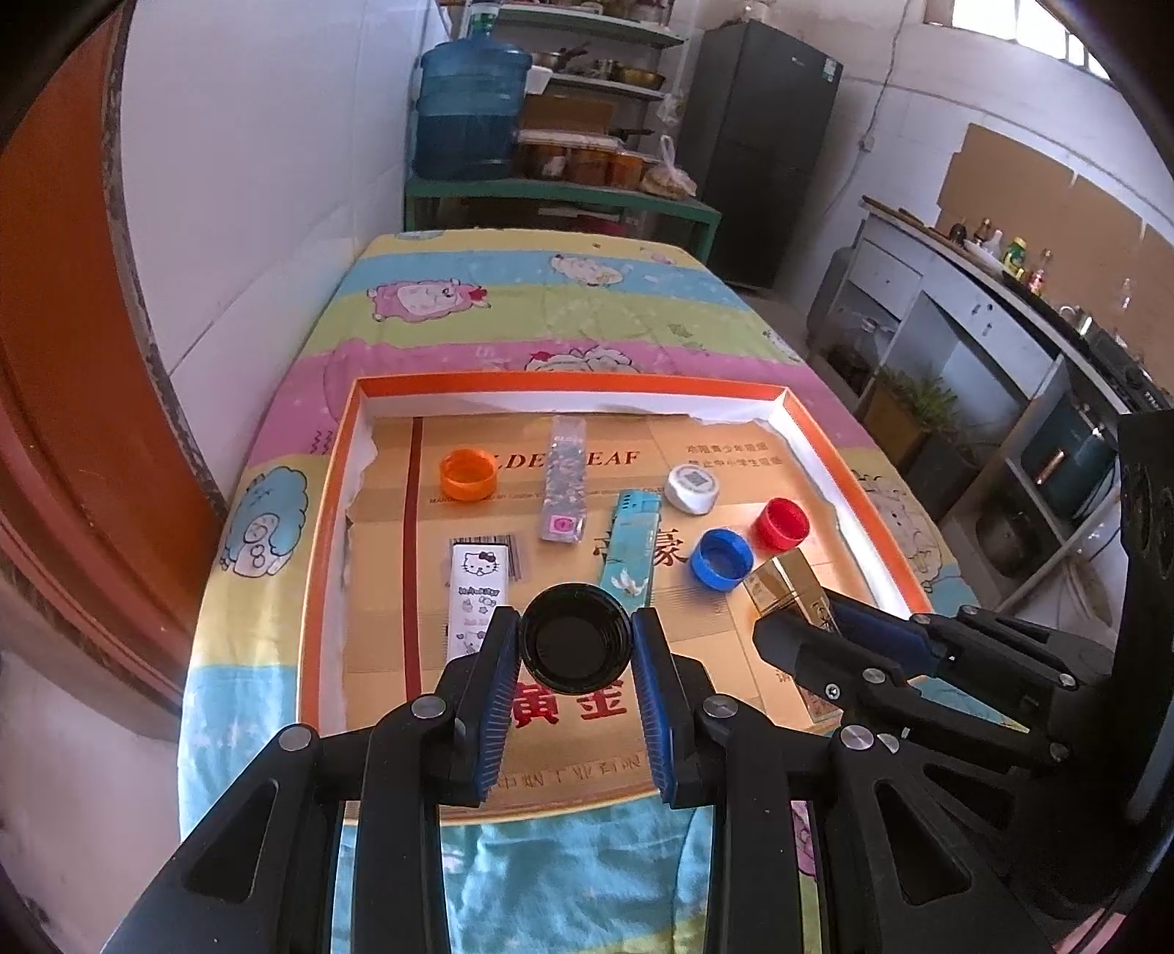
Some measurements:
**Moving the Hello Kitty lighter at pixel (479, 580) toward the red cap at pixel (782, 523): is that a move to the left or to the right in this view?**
right

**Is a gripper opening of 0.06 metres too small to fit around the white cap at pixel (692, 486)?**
no

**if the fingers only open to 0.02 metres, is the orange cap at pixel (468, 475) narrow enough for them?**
no

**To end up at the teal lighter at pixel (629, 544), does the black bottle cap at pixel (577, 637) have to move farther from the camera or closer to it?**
farther

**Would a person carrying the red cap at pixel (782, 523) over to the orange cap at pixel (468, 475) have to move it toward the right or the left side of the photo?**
left

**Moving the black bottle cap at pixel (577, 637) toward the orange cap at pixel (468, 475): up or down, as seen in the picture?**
up

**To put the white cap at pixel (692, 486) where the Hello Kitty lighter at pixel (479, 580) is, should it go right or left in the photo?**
left

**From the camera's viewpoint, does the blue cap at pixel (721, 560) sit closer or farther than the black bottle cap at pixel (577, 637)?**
farther

